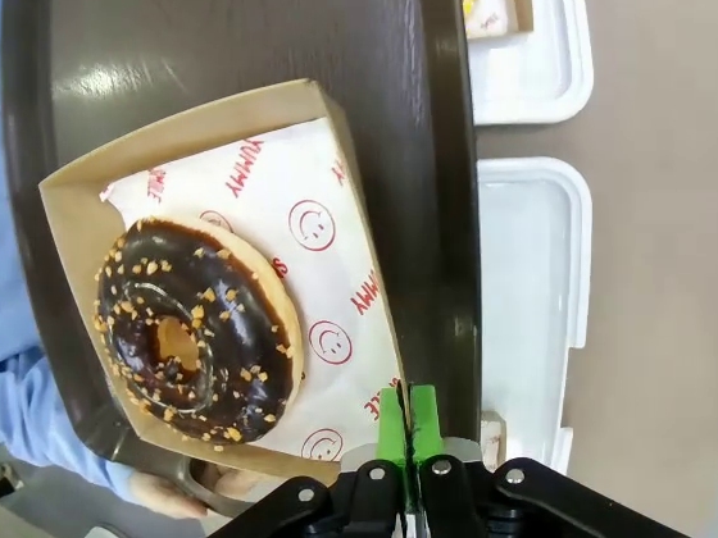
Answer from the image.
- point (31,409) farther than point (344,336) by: 20 cm.
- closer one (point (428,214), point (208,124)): Point (208,124).
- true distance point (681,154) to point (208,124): 42 cm.
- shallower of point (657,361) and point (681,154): Point (681,154).
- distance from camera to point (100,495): 225 cm.
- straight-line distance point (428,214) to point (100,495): 294 cm.
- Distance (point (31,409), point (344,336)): 40 cm.
